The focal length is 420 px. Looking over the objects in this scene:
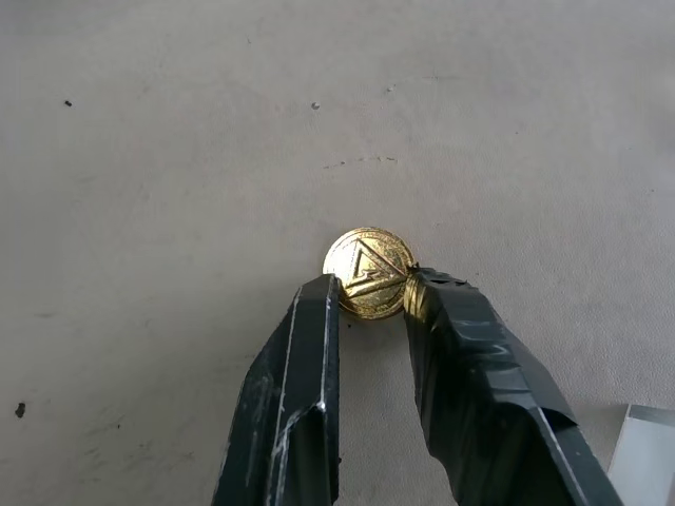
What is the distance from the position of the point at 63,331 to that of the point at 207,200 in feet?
0.164

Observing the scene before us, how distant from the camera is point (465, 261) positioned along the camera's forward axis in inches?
4.55

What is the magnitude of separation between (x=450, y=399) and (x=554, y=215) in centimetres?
7.7

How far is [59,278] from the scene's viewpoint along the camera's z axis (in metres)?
0.110

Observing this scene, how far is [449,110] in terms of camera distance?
0.438ft

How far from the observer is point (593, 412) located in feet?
0.324

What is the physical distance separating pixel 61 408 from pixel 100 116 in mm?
87

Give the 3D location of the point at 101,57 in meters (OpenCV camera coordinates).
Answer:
(-0.077, -0.066, 0.138)

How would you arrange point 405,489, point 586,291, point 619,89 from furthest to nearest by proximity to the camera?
point 619,89, point 586,291, point 405,489

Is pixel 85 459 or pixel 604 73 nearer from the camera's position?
pixel 85 459

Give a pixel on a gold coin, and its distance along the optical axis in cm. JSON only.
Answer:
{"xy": [367, 269], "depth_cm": 10.5}

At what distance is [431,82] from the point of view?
0.137m

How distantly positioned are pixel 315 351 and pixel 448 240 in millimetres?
65

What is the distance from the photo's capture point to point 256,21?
5.62 inches

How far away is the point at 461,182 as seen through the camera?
0.408 ft

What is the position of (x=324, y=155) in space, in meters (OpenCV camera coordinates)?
(-0.003, -0.030, 0.127)

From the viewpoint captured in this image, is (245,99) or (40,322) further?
(245,99)

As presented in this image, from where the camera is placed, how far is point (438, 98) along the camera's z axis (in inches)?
5.31
